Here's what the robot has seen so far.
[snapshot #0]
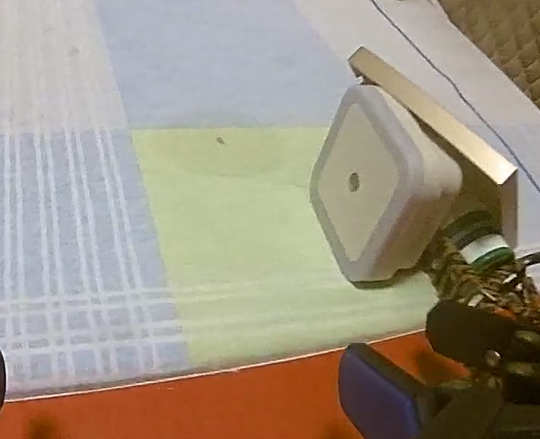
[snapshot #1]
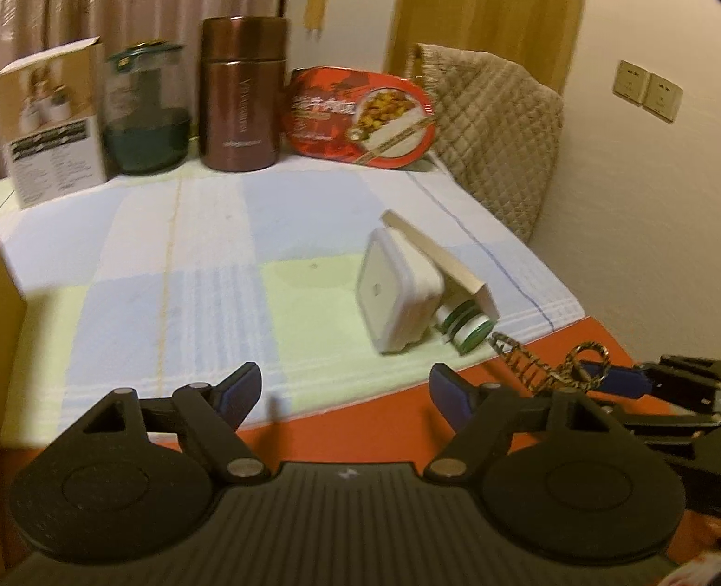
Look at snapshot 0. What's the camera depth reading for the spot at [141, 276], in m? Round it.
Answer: about 0.23 m
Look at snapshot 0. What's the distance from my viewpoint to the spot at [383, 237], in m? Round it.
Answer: about 0.24 m
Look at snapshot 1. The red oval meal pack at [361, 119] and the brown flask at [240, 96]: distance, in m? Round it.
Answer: about 0.16 m
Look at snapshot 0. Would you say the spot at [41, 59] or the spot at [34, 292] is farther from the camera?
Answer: the spot at [41, 59]
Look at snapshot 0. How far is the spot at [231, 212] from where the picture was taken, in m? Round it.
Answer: about 0.27 m
